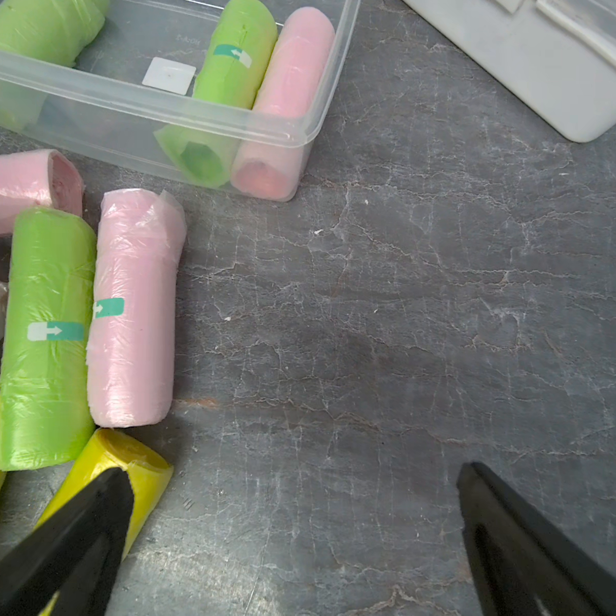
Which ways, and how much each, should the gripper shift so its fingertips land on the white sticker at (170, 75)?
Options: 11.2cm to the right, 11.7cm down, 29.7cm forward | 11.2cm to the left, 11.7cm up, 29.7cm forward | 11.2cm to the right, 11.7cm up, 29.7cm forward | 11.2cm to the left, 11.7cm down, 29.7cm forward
11.2cm to the left, 11.7cm up, 29.7cm forward
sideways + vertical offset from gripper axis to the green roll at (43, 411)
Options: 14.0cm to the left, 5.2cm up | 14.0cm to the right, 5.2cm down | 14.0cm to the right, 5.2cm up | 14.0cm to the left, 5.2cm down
14.0cm to the left, 5.2cm down
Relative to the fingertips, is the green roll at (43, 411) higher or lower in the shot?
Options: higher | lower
higher
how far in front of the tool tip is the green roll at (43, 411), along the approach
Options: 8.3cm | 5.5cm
8.3cm
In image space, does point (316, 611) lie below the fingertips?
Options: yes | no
yes
